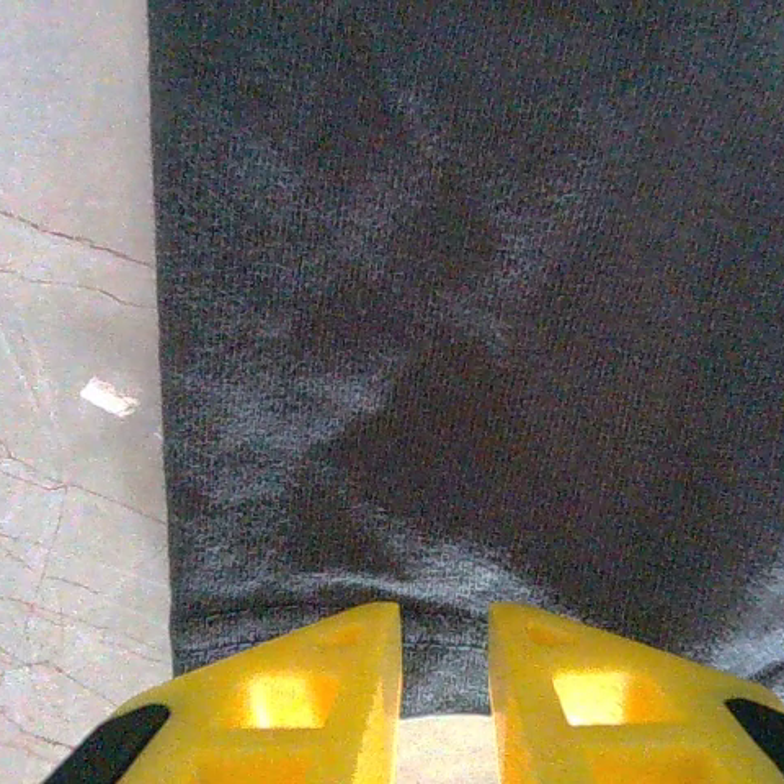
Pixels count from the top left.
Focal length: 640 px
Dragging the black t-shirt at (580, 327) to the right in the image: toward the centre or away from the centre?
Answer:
Away from the centre
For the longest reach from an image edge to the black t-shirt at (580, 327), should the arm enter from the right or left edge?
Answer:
Left
